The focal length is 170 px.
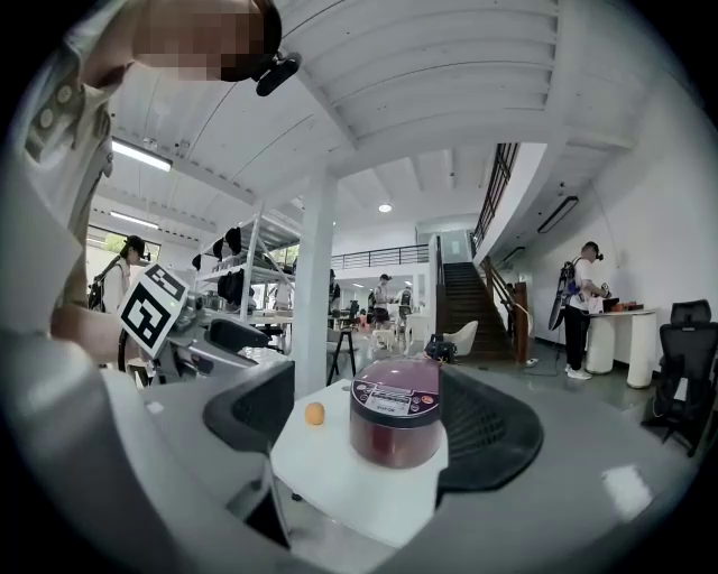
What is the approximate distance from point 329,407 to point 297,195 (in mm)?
2348

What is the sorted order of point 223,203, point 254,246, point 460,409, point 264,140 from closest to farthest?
point 460,409 → point 254,246 → point 264,140 → point 223,203

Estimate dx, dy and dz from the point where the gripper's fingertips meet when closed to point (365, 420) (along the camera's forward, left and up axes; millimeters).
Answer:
(177, -7, -227)

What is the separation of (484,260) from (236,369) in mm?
5367

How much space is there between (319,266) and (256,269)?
532 millimetres

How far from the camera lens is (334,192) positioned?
1.709m

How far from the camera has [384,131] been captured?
1.329m

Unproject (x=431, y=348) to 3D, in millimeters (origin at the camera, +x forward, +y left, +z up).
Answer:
(1348, -575, -567)

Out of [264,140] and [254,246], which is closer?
[254,246]

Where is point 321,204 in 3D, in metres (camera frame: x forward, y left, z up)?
(1.521, 0.423, 0.762)

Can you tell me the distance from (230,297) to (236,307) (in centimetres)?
34.6

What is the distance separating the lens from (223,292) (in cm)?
113.6

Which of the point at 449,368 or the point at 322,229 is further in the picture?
the point at 322,229

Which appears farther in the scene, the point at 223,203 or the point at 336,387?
the point at 223,203

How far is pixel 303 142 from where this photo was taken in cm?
147.4

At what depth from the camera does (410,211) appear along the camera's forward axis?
599.1 centimetres

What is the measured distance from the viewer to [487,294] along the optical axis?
367.7 cm

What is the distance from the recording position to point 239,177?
185.8cm

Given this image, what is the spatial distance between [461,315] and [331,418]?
3715 mm

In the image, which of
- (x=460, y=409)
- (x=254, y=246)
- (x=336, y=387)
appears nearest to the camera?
(x=460, y=409)

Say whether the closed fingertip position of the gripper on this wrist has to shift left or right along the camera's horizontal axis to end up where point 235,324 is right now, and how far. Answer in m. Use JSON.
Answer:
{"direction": "left", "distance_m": 0.198}

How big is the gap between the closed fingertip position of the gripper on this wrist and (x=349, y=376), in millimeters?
2225

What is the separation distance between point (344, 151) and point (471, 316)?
3.775m

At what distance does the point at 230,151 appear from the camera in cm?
138.4

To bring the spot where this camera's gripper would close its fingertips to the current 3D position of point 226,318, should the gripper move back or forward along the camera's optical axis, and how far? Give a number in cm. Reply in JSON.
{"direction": "forward", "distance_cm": 11.0}

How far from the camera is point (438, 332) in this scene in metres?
2.645

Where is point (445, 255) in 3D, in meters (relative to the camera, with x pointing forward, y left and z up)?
(5.795, -2.977, 1.023)
